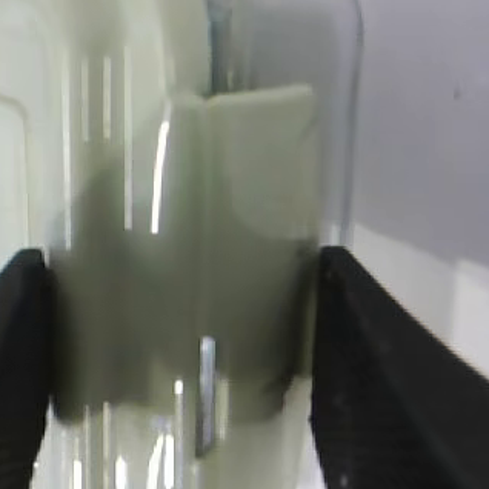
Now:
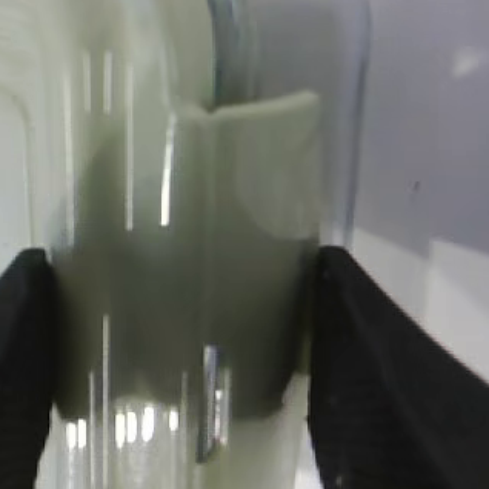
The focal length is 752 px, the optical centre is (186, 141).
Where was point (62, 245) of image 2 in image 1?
moved
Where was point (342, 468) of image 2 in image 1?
on the gripper
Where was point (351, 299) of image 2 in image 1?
on the gripper
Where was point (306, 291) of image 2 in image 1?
on the gripper
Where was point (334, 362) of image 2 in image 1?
on the gripper
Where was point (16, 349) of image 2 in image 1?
on the gripper
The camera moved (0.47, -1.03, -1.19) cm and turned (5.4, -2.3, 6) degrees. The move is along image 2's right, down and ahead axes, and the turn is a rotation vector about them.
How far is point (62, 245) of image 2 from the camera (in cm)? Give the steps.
In image 1: it moved, so can't triangulate
Estimated depth ≈ 10.0 cm
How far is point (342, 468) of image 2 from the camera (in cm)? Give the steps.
In image 1: it moves with the camera, so can't triangulate
Estimated depth ≈ 9.5 cm
